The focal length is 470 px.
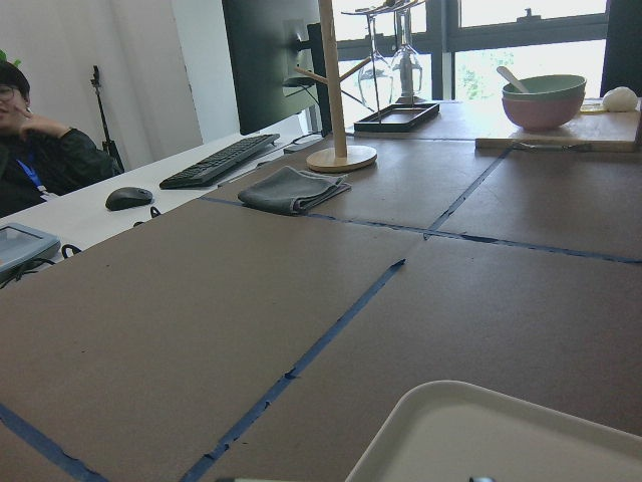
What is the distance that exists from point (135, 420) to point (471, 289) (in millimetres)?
287

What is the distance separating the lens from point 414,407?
0.287 m

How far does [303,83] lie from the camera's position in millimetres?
1156

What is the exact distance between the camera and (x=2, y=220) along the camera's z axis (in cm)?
110.6

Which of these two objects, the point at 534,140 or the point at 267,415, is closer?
the point at 267,415

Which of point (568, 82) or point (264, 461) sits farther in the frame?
point (568, 82)

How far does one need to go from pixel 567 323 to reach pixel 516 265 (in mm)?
93

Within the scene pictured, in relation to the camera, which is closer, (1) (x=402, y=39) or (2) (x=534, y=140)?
(2) (x=534, y=140)

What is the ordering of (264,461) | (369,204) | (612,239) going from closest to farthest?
(264,461) → (612,239) → (369,204)

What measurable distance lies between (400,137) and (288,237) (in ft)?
1.554

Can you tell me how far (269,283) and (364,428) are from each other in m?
0.210

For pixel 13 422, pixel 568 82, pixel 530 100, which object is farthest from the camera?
pixel 568 82

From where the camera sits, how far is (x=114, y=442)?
0.998 feet

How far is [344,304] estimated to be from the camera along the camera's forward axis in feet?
1.362

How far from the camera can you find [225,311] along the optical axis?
1.410ft

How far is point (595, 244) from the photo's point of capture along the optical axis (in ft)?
1.493

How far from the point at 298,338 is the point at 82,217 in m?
0.841

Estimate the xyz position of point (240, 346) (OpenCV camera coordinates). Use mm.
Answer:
(-66, 84, 380)

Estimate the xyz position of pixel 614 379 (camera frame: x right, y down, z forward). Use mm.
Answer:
(188, 87, 298)

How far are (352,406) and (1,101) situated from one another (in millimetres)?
1573

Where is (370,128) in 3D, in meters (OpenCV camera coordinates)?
(0.105, -0.247, 0.999)

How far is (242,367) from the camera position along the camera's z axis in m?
0.356

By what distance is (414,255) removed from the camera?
481mm
